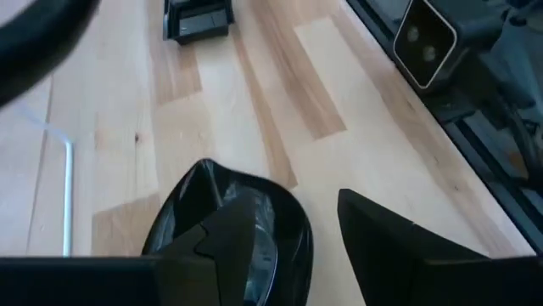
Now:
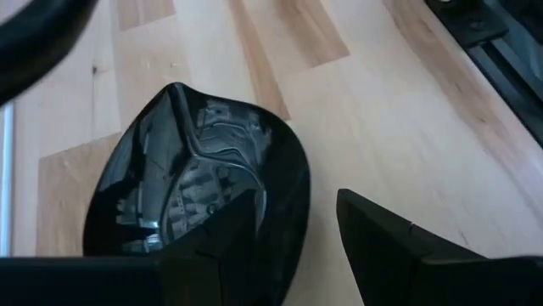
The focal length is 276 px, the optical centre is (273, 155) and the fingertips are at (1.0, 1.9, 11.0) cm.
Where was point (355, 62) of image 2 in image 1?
[351, 136]
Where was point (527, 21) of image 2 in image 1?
[485, 111]
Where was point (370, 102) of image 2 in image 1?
[363, 171]
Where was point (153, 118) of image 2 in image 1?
[188, 188]
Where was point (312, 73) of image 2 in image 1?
[316, 145]
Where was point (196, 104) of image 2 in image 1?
[223, 180]
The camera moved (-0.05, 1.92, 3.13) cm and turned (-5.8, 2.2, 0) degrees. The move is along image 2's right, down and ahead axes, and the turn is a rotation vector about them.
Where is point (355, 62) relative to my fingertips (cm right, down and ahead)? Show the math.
In image 1: (351, 136)
Lens distortion: small
With the camera's turn undone = (351, 136) rotated by (5.8, -2.2, 0) degrees = (341, 108)
Shift in y = 108 − 62 = 46 px
Pixels from centre = 108 − 155 = -47 px
Depth = (focal length × move down − pixels from centre × move ahead) / shift = (276 × 1.92 − (-47) × 3.13) / 46 = (529.92 − (-147.11)) / 46 = 677.03 / 46 = 14.7 cm
Right of the camera = (x − centre x) × depth / focal length = (355 − 273) × 14.7 / 276 = 4.4 cm
Down from the camera = (y − centre y) × depth / focal length = (62 − 155) × 14.7 / 276 = -5.0 cm
Offset = (right, down, depth) − fingertips = (4.4, -5.0, 14.7) − (1.0, 1.9, 11.0) = (3.4, -6.9, 3.7) cm
If I closed now, would that point be between the fingertips? no
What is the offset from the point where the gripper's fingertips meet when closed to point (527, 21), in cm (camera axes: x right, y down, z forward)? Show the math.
In image 1: (485, 111)
Lens distortion: small
With the camera's turn undone = (485, 111) rotated by (5.8, -2.2, 0) degrees = (473, 83)
Shift in y = 83 − 21 = 62 px
Pixels from centre = 83 − 155 = -72 px
Depth = (focal length × move down − pixels from centre × move ahead) / shift = (276 × 1.92 − (-72) × 3.13) / 62 = (529.92 − (-225.36)) / 62 = 755.28 / 62 = 12.2 cm
Right of the camera ≈ 11.4 cm
Down from the camera ≈ -6.0 cm
Offset = (right, down, depth) − fingertips = (11.4, -6.0, 12.2) − (1.0, 1.9, 11.0) = (10.4, -7.9, 1.2) cm
If I closed now, would that point be between the fingertips? no
